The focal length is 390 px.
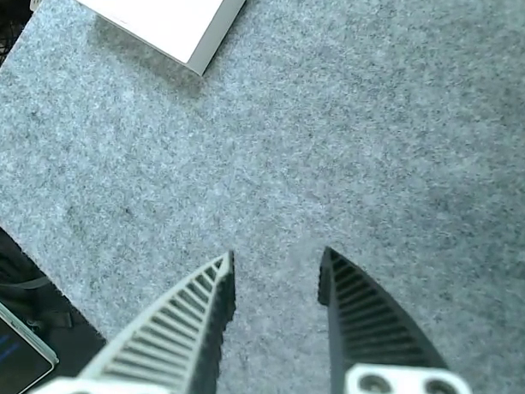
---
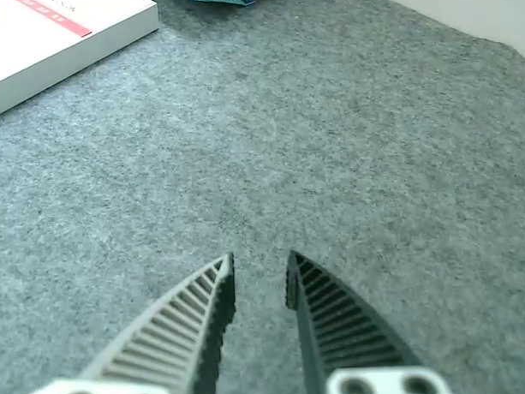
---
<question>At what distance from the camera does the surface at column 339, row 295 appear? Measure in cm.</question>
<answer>approx. 11.0 centimeters</answer>
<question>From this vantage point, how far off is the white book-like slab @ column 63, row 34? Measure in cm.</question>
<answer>approx. 27.5 centimeters</answer>
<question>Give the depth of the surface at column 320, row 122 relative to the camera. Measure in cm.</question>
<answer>approx. 28.2 centimeters</answer>
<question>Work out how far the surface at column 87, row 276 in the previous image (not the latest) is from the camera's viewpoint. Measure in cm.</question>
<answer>approx. 26.7 centimeters</answer>
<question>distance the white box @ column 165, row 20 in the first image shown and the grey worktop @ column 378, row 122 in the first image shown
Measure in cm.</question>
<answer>approx. 14.3 centimeters</answer>
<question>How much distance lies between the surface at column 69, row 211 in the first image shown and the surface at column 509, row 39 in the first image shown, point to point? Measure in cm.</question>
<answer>approx. 28.9 centimeters</answer>
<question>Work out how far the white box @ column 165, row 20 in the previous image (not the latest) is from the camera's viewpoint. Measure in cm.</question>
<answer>approx. 24.0 centimeters</answer>
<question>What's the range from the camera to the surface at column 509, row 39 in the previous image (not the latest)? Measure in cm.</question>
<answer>approx. 19.9 centimeters</answer>
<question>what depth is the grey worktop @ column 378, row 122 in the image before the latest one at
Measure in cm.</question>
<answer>approx. 21.7 centimeters</answer>
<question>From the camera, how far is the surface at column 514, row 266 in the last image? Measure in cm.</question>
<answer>approx. 22.6 centimeters</answer>
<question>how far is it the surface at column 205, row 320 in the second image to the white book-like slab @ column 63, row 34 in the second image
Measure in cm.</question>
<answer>approx. 26.3 centimeters</answer>
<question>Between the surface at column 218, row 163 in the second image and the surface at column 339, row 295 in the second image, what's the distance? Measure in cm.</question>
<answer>approx. 15.3 centimeters</answer>
